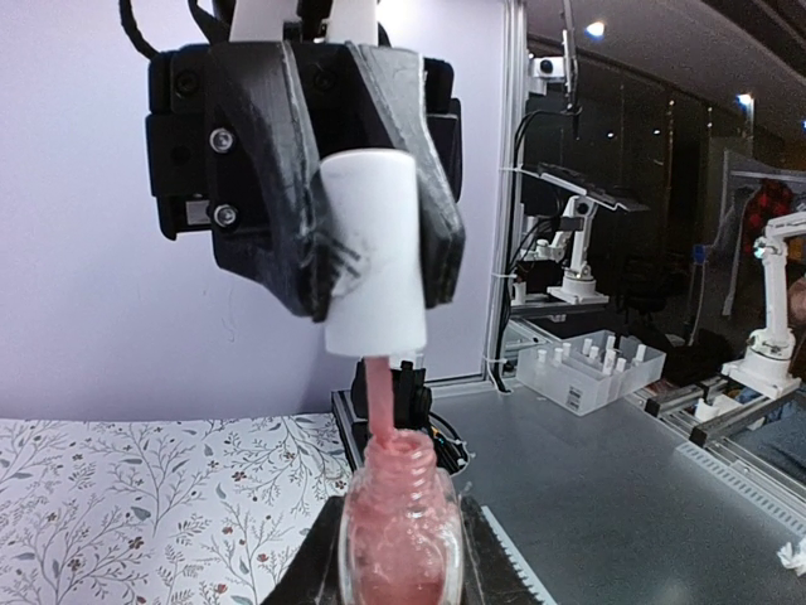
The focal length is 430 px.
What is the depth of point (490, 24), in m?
0.62
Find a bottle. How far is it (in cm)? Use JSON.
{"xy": [401, 519], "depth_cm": 6.6}
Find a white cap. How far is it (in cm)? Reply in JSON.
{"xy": [375, 315], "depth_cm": 6.2}
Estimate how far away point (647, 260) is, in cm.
337.4
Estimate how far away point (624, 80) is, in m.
2.95
